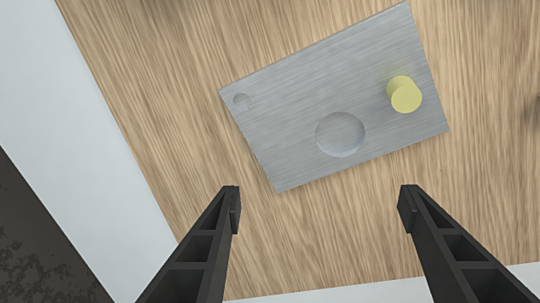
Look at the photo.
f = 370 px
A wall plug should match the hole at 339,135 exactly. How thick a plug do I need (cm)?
4
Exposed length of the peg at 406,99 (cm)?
2
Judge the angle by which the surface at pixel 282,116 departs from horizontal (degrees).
0
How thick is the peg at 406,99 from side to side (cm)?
2
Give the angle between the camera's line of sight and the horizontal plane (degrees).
62
